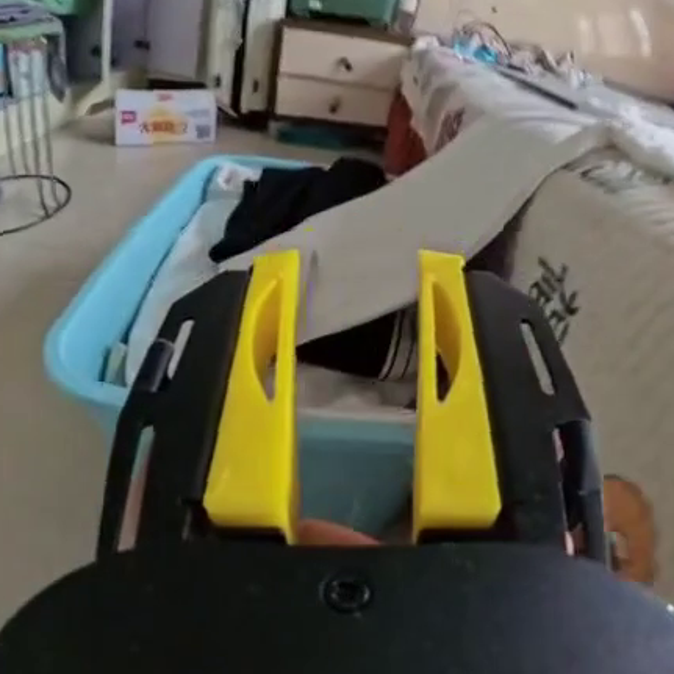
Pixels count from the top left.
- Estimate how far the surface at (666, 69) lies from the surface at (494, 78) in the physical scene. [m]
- The distance is about 2.97m.
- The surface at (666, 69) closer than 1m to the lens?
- no
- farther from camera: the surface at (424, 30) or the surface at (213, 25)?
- My answer is the surface at (424, 30).
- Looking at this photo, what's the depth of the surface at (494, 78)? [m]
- Somewhere near 1.25m.
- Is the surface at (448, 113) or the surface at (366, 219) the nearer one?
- The surface at (366, 219), it seems.
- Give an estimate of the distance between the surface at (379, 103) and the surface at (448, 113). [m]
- The distance is about 1.61m.
